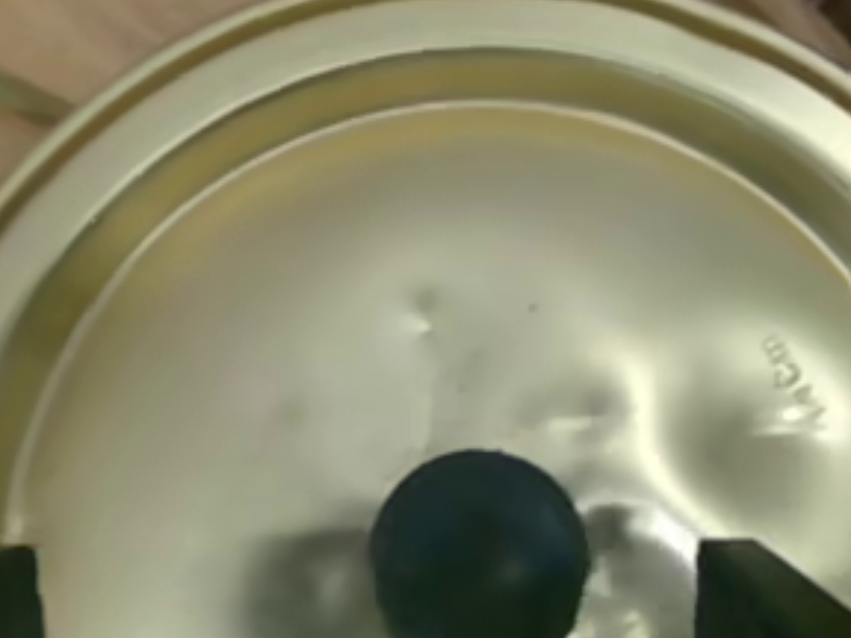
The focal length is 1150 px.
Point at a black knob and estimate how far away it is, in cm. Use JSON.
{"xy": [477, 565], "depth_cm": 12.4}
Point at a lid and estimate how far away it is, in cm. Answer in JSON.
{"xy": [559, 285], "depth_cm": 16.0}
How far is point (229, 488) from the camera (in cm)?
15.5
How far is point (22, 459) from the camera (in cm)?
15.9
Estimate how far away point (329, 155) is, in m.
0.165
